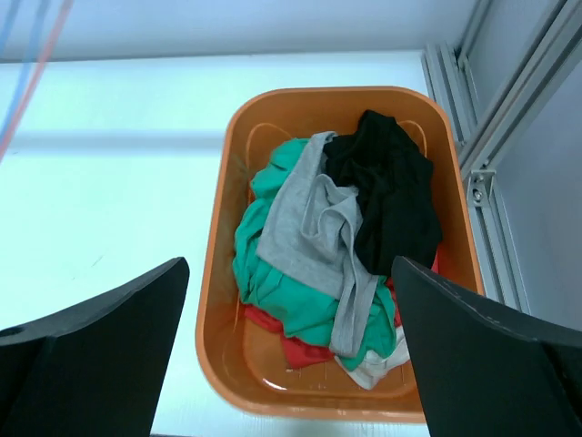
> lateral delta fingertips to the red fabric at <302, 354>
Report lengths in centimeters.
right by 1.4
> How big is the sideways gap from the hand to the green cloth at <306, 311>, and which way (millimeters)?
right by 17
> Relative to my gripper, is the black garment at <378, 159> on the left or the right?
right
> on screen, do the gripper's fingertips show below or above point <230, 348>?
above
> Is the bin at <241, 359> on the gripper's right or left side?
left
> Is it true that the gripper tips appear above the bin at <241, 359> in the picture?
yes
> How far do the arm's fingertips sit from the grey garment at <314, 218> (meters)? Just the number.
0.261
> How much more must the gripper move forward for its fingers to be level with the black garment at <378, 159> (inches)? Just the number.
10.3
